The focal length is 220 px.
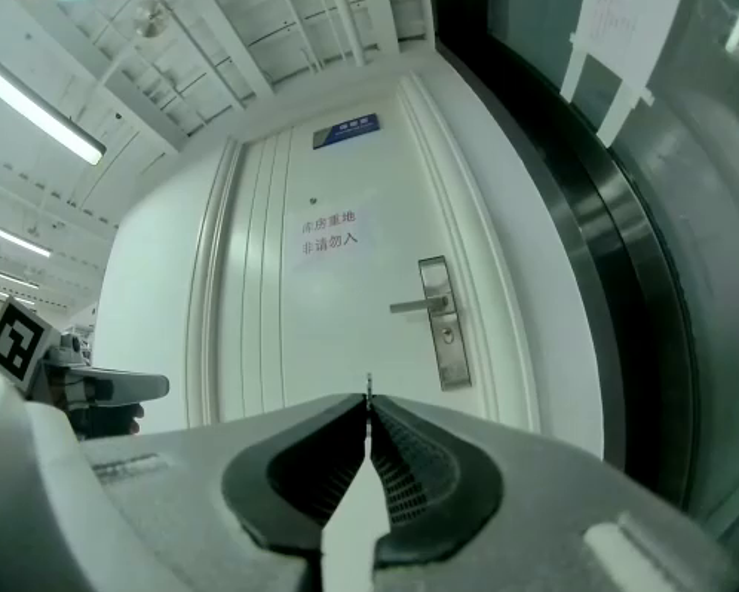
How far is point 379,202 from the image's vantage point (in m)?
0.665

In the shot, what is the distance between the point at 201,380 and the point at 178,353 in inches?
6.34

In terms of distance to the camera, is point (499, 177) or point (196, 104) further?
point (196, 104)

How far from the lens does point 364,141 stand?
0.744 m

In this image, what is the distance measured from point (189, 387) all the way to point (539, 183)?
50.96 inches

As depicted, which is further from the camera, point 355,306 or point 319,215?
point 319,215

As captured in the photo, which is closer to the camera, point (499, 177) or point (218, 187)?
point (499, 177)

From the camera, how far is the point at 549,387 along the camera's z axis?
414 millimetres

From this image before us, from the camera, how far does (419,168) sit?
0.658 metres

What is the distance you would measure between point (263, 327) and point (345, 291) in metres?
0.294

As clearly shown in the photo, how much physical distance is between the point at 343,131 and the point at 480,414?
3.534 feet

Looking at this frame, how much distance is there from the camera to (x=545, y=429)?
0.394 m

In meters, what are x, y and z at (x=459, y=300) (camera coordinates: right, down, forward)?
(0.223, 0.013, 0.536)

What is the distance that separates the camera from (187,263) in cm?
78.5

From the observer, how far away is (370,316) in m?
0.596

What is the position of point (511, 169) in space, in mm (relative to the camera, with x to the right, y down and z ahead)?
(433, -377, 551)

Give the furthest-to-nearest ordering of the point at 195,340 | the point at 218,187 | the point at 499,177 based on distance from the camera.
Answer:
1. the point at 218,187
2. the point at 195,340
3. the point at 499,177

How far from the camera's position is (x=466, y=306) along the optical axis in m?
0.522

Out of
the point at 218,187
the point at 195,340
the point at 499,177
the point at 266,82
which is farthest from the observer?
the point at 266,82

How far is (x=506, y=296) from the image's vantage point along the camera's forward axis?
46.9cm

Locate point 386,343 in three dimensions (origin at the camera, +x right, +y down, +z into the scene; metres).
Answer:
(0.044, 0.122, 0.571)

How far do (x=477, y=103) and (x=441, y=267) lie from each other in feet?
2.341

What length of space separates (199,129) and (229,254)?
135.4 cm
